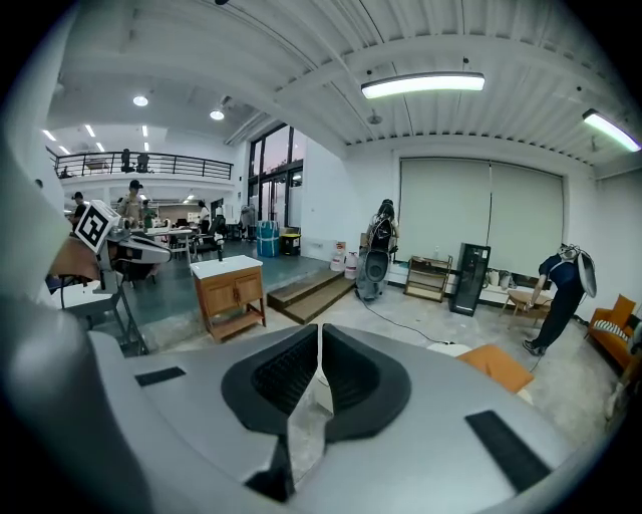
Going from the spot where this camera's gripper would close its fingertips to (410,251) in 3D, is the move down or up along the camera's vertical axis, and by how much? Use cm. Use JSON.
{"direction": "up", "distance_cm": 14.2}

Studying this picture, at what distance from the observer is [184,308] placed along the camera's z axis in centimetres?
124.7

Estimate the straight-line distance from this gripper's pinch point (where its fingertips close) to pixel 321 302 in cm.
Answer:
206.3

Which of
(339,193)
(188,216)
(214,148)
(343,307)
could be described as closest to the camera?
(343,307)

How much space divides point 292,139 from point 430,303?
19.443 feet

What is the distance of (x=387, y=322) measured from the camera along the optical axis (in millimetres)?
1772

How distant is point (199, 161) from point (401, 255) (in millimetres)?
8461

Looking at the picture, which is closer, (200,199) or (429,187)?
(429,187)

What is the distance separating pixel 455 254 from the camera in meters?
2.276

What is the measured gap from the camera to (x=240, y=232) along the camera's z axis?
6353 mm

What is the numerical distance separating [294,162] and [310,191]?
4.687 feet

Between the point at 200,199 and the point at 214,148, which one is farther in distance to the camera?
the point at 200,199

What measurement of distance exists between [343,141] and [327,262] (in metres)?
2.724

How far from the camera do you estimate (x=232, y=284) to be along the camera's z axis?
1.239m

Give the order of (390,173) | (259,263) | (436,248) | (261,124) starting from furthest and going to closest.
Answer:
(261,124)
(390,173)
(436,248)
(259,263)

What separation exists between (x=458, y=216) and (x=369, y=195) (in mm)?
1783

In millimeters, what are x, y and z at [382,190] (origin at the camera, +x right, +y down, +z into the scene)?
(1217, -1327, 2821)

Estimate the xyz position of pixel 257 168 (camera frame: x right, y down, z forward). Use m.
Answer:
(-2.748, -3.715, 5.644)

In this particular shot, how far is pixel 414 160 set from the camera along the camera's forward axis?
8.089 ft

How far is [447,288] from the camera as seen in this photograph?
2315 millimetres

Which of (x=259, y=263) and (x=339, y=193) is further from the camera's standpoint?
(x=339, y=193)

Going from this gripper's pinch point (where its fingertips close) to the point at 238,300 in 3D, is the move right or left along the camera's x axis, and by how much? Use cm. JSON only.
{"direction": "left", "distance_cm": 78.7}

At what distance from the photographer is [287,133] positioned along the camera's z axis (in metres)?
4.445

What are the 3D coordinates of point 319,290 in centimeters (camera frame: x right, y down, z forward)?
(-4.6, 56.3, 243.9)

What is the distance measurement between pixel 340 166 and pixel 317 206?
1.119m

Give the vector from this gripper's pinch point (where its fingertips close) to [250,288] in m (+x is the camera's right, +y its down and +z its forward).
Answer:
(-0.700, 0.267, 1.292)

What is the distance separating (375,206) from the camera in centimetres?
294.6
